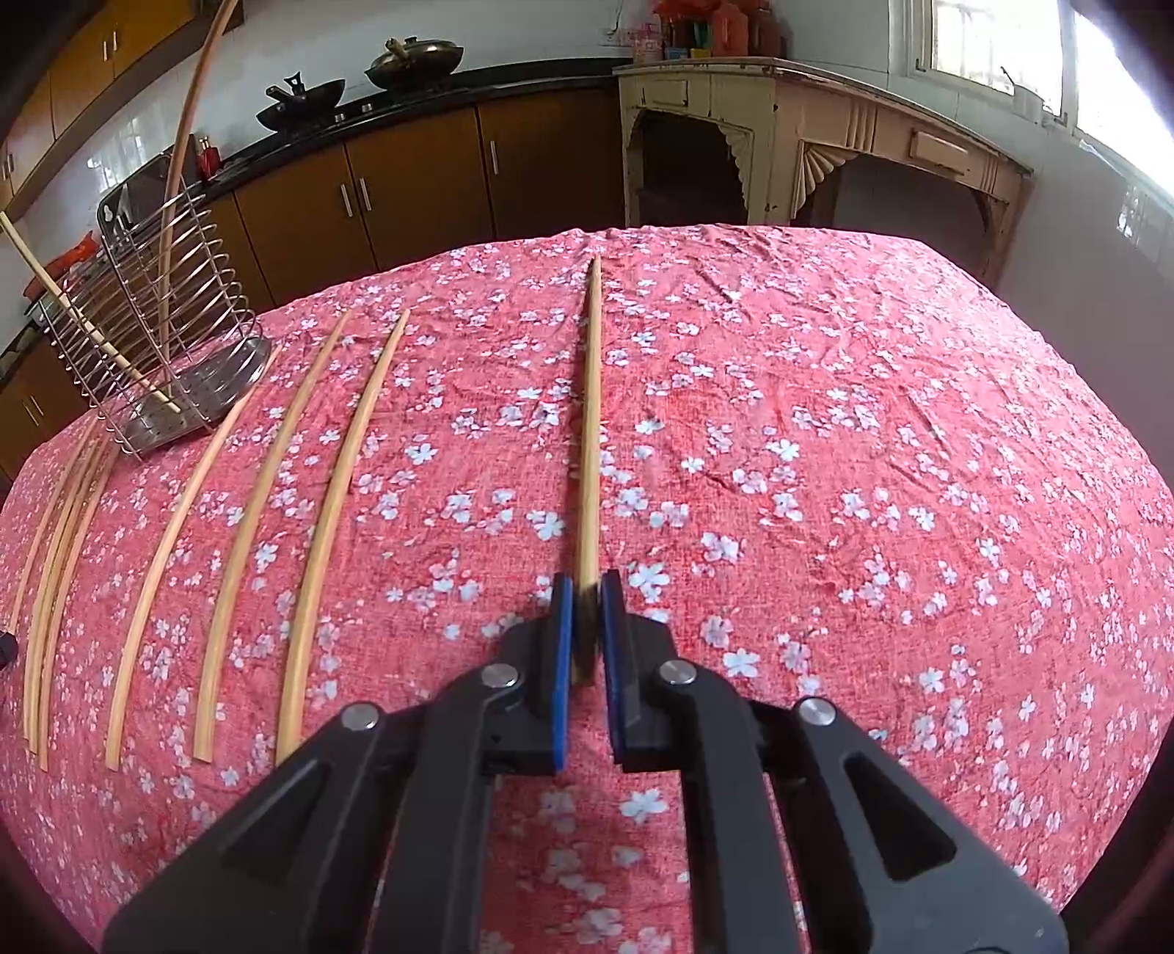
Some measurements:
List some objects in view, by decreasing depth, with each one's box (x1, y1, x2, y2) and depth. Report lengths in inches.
1. brown kitchen cabinet: [477, 88, 624, 239]; 41.5 in
2. brown kitchen cabinet: [346, 108, 494, 271]; 39.6 in
3. brown kitchen cabinet: [236, 145, 376, 305]; 37.3 in

